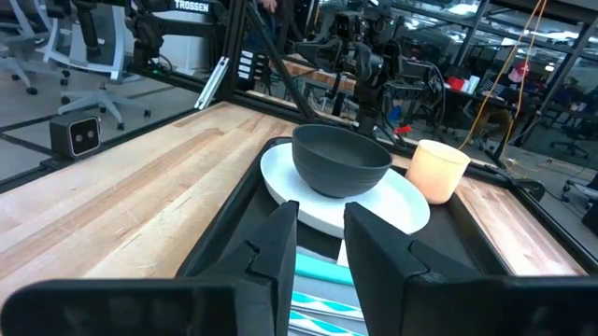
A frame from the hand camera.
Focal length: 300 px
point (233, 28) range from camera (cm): 70.5
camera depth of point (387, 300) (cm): 6.9
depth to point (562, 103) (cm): 376.4
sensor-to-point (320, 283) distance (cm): 29.9
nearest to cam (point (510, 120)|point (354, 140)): point (354, 140)
